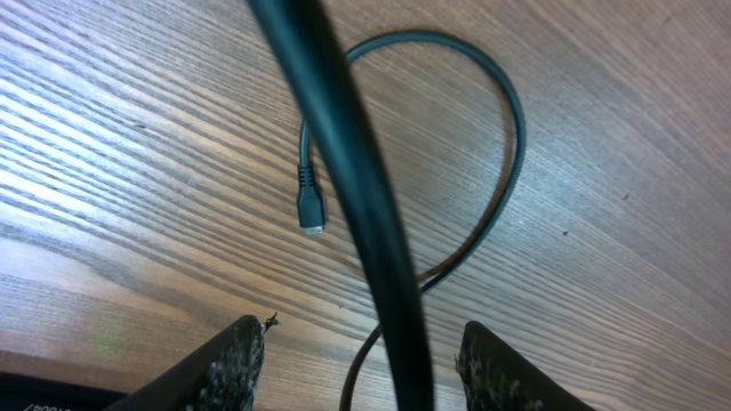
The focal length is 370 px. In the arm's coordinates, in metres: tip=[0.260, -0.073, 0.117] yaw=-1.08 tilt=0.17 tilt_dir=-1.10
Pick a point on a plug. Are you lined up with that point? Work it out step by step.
Plug: at (311, 204)
Spot straight below the gripper: (324, 164)
Error right in the picture: about -0.009 m
Error up in the picture: about -0.023 m
Picture right, in the arm's axes = (cos(yaw), sin(yaw)) = (cos(-1.08), sin(-1.08)) = (0.471, -0.882)
Picture up, in the arm's axes = (-sin(yaw), cos(yaw)) = (0.882, 0.471)
Move = error right * picture right + error up * picture up = -0.009 * (0.471, -0.882) + (-0.023) * (0.882, 0.471) = (-0.025, -0.003) m
Target = tip + move = (0.260, -0.073) + (-0.025, -0.003) = (0.235, -0.076) m
Distance to move = sqrt((-0.025)^2 + (-0.003)^2) = 0.025 m
Lined up (within 0.02 m)? 0.025 >= 0.02, so no
